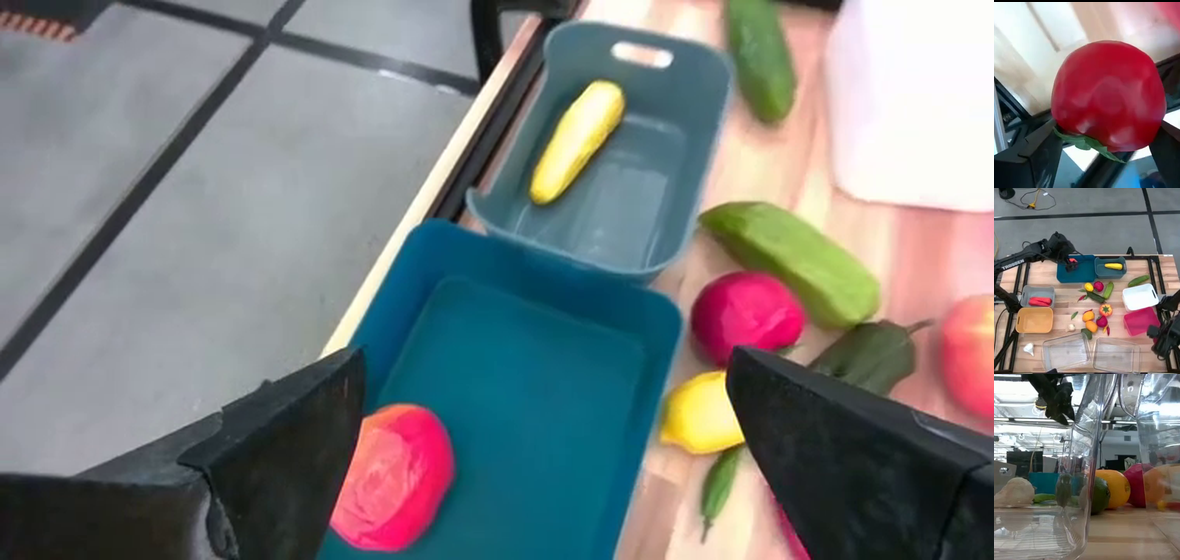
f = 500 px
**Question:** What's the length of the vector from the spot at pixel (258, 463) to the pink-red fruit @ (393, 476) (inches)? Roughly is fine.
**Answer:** About 9 in

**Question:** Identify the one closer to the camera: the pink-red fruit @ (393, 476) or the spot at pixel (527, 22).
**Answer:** The pink-red fruit @ (393, 476)

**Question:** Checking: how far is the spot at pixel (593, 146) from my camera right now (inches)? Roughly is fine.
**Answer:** About 16 in

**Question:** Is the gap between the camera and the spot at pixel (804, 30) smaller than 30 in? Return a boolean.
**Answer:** True

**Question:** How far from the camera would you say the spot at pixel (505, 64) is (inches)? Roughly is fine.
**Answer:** About 19 in

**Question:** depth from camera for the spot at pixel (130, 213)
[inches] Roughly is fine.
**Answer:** About 59 in

